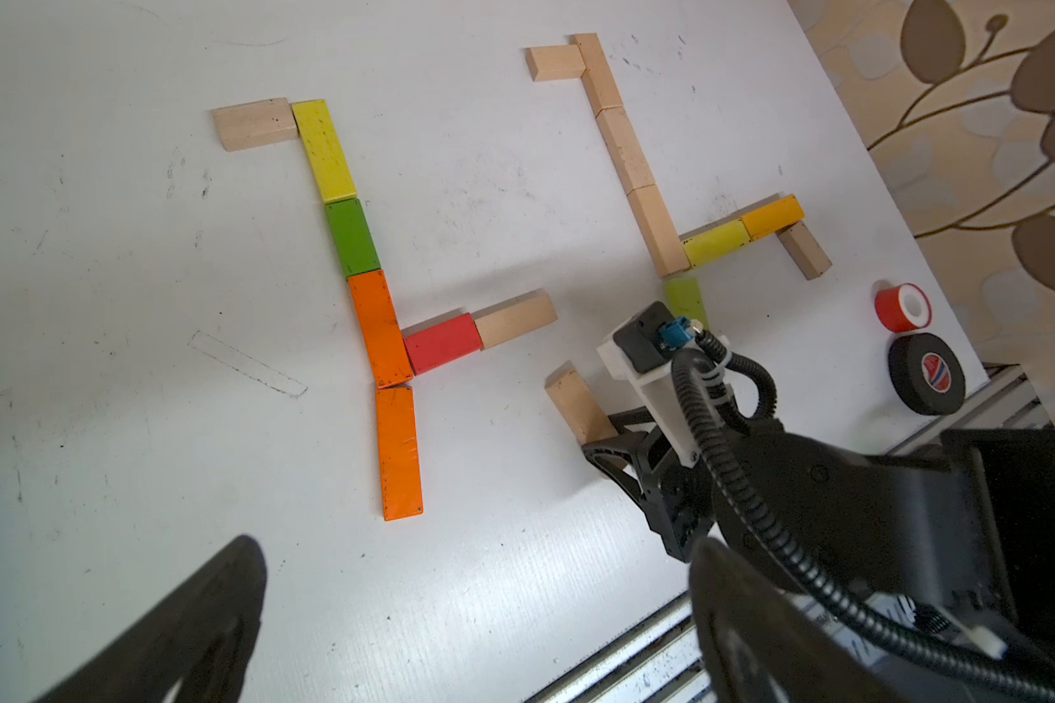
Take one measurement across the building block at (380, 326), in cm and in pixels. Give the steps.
Physical size ≈ 8.8 cm
Edges: (365, 273), (396, 384)
Apparent size = √((396 − 365)² + (384 − 273)²) = 115 px
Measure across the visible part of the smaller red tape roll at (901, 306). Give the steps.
Physical size ≈ 5.9 cm
Edges: (877, 315), (929, 301)
Apparent size = √((929 − 877)² + (315 − 301)²) = 54 px
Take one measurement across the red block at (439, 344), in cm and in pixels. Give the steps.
Physical size ≈ 6.0 cm
Edges: (408, 356), (477, 330)
Apparent size = √((477 − 408)² + (356 − 330)²) = 74 px
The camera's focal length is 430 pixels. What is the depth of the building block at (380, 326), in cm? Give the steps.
Distance = focal length × physical size ÷ apparent size = 430 × 8.8 ÷ 115 = 32.9 cm
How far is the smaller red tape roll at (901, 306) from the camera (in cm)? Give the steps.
Distance = focal length × physical size ÷ apparent size = 430 × 5.9 ÷ 54 = 47.0 cm
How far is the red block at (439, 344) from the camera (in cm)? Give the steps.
Distance = focal length × physical size ÷ apparent size = 430 × 6.0 ÷ 74 = 34.9 cm
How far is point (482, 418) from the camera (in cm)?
35.4
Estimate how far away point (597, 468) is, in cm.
36.2
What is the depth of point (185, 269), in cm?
32.6
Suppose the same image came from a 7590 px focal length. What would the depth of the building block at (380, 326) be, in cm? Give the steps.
Distance = focal length × physical size ÷ apparent size = 7590 × 8.8 ÷ 115 = 580.8 cm
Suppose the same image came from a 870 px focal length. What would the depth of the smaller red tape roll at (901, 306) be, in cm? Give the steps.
Distance = focal length × physical size ÷ apparent size = 870 × 5.9 ÷ 54 = 95.1 cm
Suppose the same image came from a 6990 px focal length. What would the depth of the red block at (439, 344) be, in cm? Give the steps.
Distance = focal length × physical size ÷ apparent size = 6990 × 6.0 ÷ 74 = 566.8 cm
